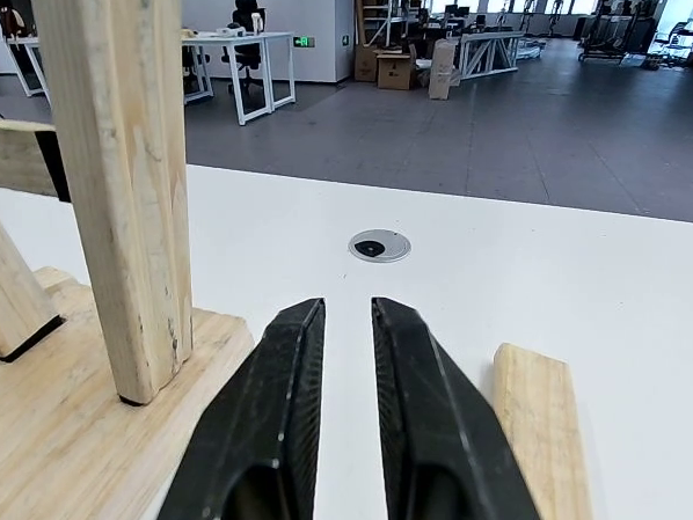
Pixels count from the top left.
### checking depth order, the spot at <34, 398> or the spot at <159, 130> nearer the camera?
the spot at <159, 130>

### The spot at <135, 190> — depth?
approx. 12.2 centimetres

### The spot at <56, 453> — depth?
approx. 14.6 centimetres

